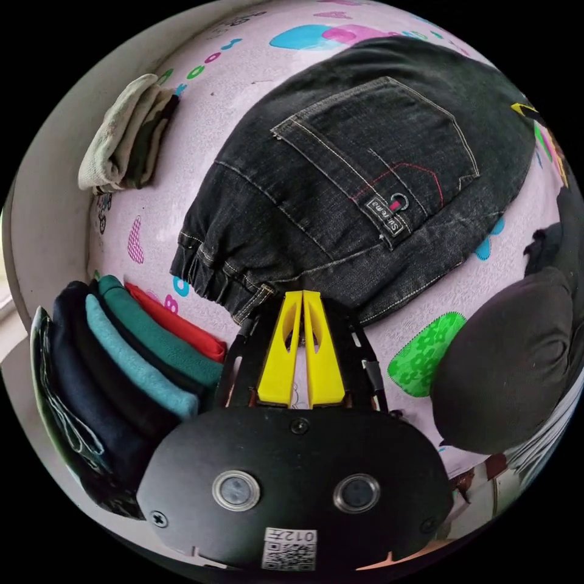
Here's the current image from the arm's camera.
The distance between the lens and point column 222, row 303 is 19.9 cm.
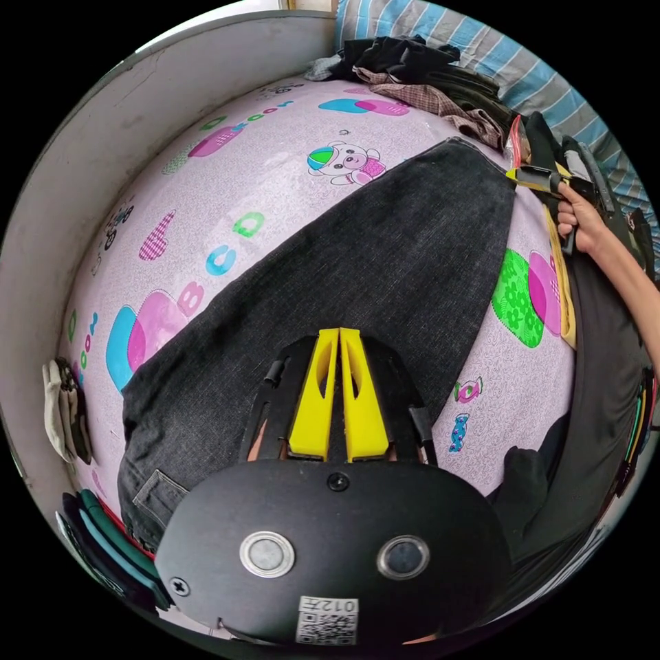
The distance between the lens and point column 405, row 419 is 7.0 cm.
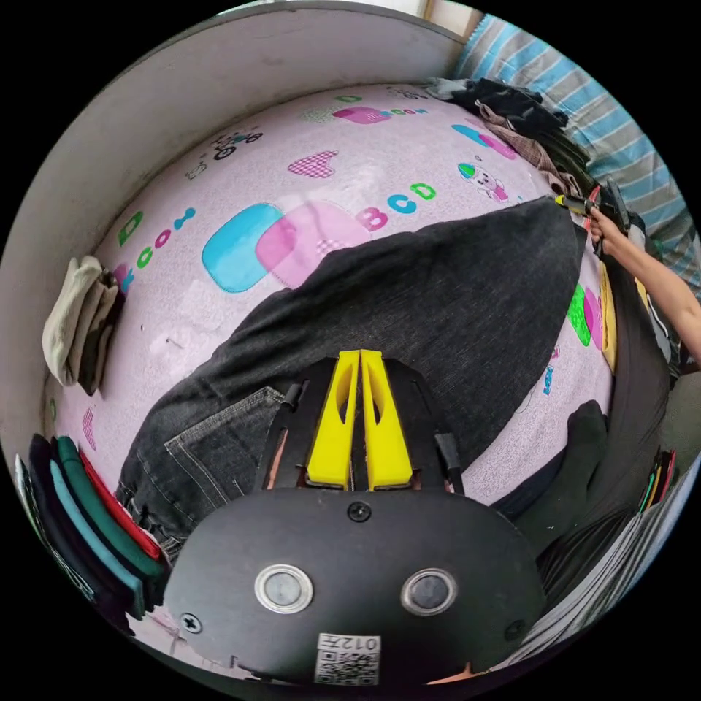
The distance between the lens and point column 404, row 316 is 21.8 cm.
